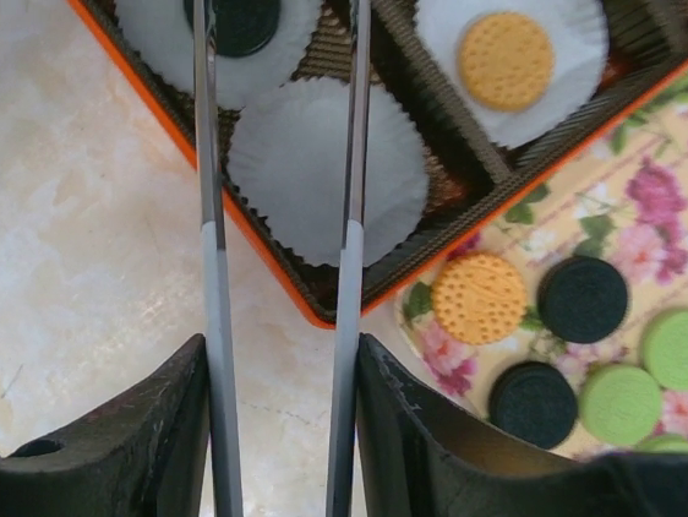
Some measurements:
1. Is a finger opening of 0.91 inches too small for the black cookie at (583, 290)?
yes
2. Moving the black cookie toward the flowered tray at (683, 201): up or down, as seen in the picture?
up
